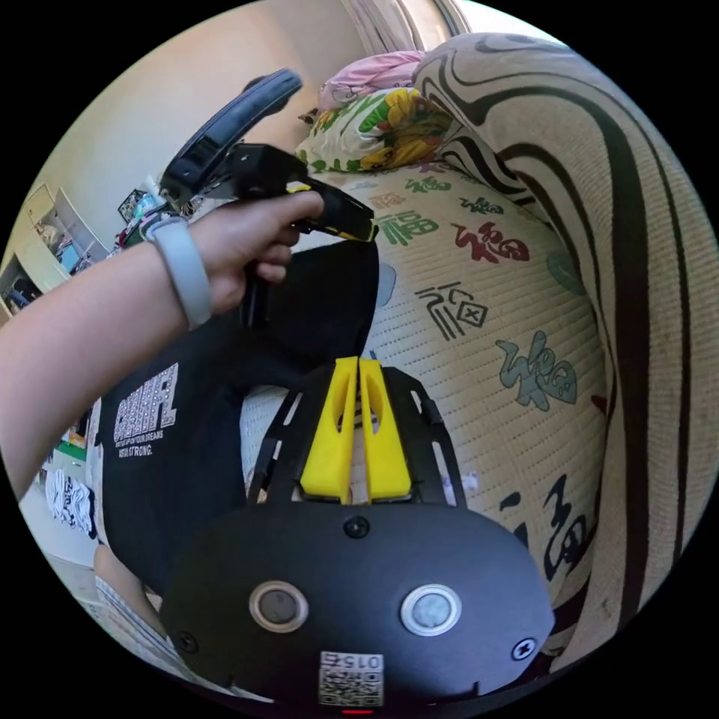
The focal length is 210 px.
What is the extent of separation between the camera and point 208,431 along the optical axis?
0.22m

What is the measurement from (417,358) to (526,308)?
6.46 inches

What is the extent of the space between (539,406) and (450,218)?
0.36 m

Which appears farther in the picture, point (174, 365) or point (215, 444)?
point (174, 365)

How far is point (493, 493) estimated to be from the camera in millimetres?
140

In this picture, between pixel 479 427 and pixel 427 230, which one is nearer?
pixel 479 427

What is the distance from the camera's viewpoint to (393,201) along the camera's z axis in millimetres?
387

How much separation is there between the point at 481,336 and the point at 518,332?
4.9 cm

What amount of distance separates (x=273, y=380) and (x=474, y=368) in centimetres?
21.1

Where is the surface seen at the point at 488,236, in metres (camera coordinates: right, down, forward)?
(0.218, -0.226, 0.285)

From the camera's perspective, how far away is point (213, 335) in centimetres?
30.2

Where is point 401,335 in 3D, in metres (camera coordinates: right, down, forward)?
(0.043, -0.035, 0.229)

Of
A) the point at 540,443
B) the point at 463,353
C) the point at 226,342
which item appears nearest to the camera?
the point at 540,443

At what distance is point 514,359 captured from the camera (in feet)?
0.62

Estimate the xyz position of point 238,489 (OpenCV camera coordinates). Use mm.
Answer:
(-133, 131, 185)

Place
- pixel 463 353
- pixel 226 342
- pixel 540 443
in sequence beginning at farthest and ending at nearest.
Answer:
pixel 226 342
pixel 463 353
pixel 540 443

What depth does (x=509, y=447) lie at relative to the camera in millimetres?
154

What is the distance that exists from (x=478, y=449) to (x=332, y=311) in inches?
8.48

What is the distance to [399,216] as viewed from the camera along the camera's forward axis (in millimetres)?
350

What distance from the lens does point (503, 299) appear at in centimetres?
22.5

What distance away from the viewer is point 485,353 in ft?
0.66

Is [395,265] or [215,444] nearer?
[215,444]

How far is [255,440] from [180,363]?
251 millimetres
